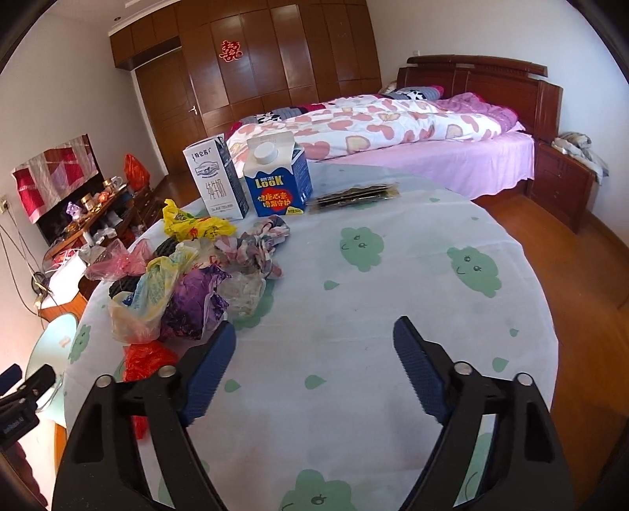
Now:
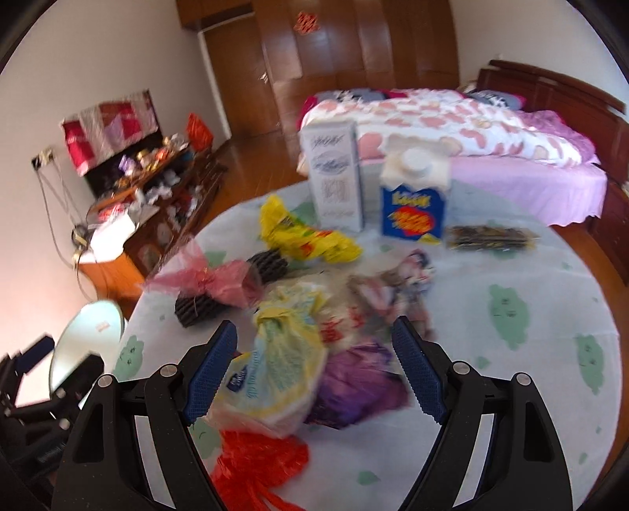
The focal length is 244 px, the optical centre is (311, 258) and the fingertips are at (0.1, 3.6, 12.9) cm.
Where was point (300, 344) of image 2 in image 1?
[165, 272]
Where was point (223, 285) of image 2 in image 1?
[134, 262]
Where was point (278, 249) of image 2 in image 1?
[174, 235]
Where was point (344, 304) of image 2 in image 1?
[207, 255]
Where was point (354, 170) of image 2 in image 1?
[225, 170]
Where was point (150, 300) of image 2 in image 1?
[95, 298]
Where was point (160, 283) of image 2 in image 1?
[97, 273]
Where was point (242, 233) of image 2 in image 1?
[159, 237]
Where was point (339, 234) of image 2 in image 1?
[216, 218]
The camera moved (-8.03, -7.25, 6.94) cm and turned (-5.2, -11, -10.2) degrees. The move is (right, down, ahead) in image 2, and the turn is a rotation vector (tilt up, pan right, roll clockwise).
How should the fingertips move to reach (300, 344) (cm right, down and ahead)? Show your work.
Same point in image 1: (165, 272)
Lens distortion: significant, but it mostly cancels in the depth
Without the rotation = (165, 272) rotated by (5.2, 11, 10.2) degrees = (224, 230)
Shift in y = 230 - 344 = -114 px
Pixels from centre = 230 - 258 = -28 px
Depth = (focal length * move down - pixels from centre * move ahead) / shift = (244 * (-7.25) - (-28) * 6.94) / (-114) = (-1769 - (-194.32)) / (-114) = -1574.68 / (-114) = 13.8 cm
Right of the camera: about -0.6 cm
Down from the camera: about 5.2 cm
Offset = (right, down, depth) - fingertips = (-0.6, 5.2, 13.8) - (0.1, 3.6, 12.9) = (-0.7, 1.6, 0.9) cm
Between the fingers? maybe
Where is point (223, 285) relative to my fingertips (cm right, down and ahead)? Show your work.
Same point in image 1: (134, 262)
Lens distortion: too large to triangulate
Depth: about 19.2 cm
Right of the camera: about -7.3 cm
Down from the camera: about 2.3 cm
Offset = (right, down, depth) - fingertips = (-7.3, 2.3, 19.2) - (0.1, 3.6, 12.9) = (-7.4, -1.3, 6.3) cm
Between the fingers? no
